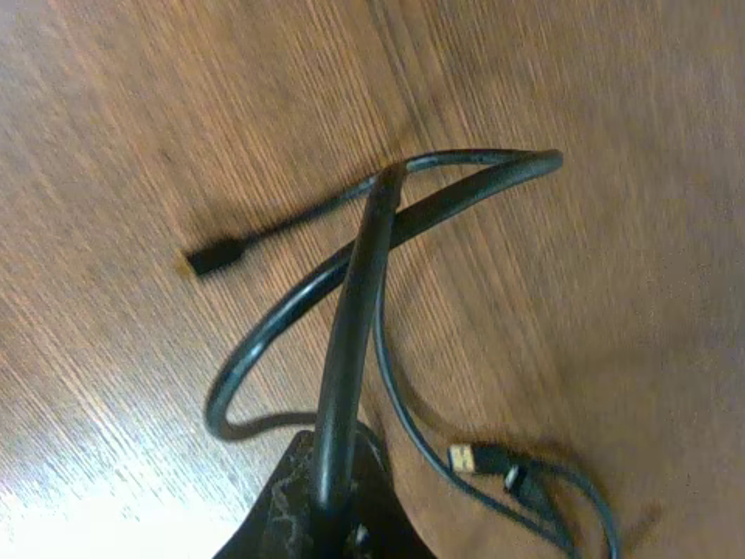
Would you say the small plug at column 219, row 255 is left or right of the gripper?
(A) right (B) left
B
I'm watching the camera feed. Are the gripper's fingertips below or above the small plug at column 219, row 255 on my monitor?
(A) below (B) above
A
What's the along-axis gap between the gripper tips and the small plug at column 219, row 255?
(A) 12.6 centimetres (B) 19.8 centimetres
A
